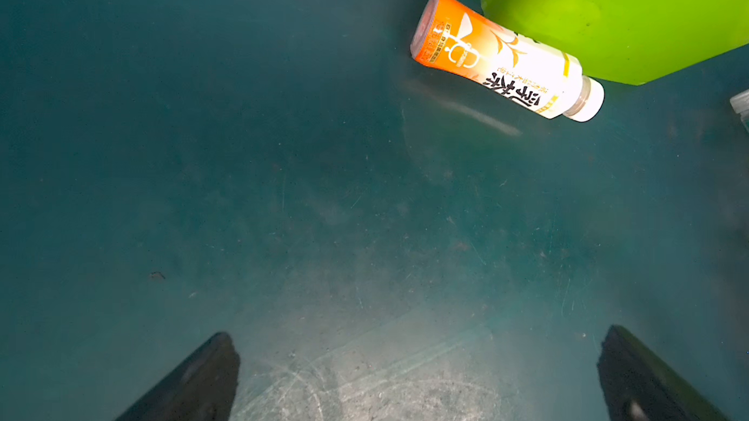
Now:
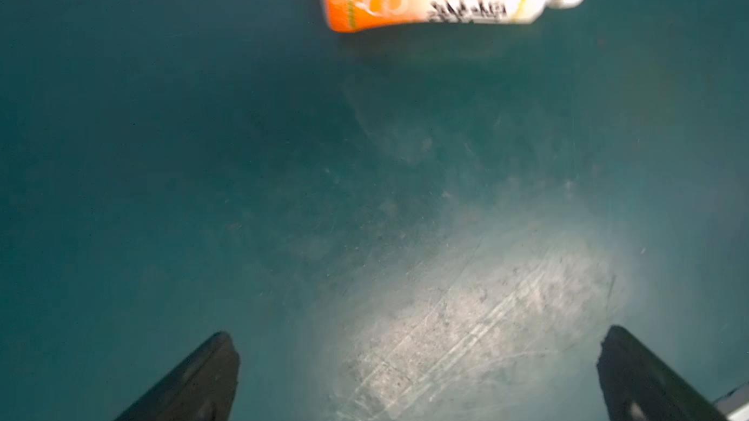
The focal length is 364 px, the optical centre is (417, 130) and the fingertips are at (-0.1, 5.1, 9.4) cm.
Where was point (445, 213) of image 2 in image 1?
[444, 234]
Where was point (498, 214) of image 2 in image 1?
[483, 254]
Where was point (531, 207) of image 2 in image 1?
[510, 260]
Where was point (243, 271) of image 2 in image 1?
[267, 207]
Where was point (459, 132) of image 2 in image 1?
[474, 176]
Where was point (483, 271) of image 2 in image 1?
[456, 297]
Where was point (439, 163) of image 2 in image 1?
[452, 193]
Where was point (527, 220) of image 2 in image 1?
[503, 269]
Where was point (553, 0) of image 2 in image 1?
[568, 113]
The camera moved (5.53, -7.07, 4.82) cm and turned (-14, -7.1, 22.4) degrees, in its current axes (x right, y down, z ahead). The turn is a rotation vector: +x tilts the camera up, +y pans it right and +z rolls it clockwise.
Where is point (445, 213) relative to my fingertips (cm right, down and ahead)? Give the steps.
In image 1: (444, 234)
Lens distortion: small
Corrected for the turn = (444, 234) rotated by (14, 7.1, -22.4) degrees = (508, 119)
Parallax in y = 119 − 213 = -94 px
Pixels from centre = 119 − 130 = -11 px
Depth = (focal length × move down − pixels from centre × move ahead) ÷ parallax = (364 × (-7.07) − (-11) × 4.82) ÷ (-94) = (-2573.48 − (-53.02)) ÷ (-94) = -2520.46 ÷ (-94) = 26.8 cm
Right of the camera ≈ 2.0 cm
Down from the camera ≈ 5.7 cm
Offset = (right, down, depth) − fingertips = (2.0, 5.7, 26.8) − (-0.1, 5.1, 9.4) = (2.1, 0.6, 17.4) cm
Between the fingers? no
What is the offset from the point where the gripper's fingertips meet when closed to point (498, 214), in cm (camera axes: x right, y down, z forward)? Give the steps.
In image 1: (483, 254)
Lens distortion: small
Corrected for the turn = (483, 254) rotated by (14, 7.1, -22.4) degrees = (552, 123)
Parallax in y = 123 − 214 = -91 px
Pixels from centre = 123 − 130 = -7 px
Depth = (focal length × move down − pixels from centre × move ahead) ÷ parallax = (364 × (-7.07) − (-7) × 4.82) ÷ (-91) = (-2573.48 − (-33.74)) ÷ (-91) = -2539.74 ÷ (-91) = 27.9 cm
Right of the camera ≈ 6.2 cm
Down from the camera ≈ 6.0 cm
Offset = (right, down, depth) − fingertips = (6.2, 6.0, 27.9) − (-0.1, 5.1, 9.4) = (6.3, 0.9, 18.5) cm
Between the fingers? no
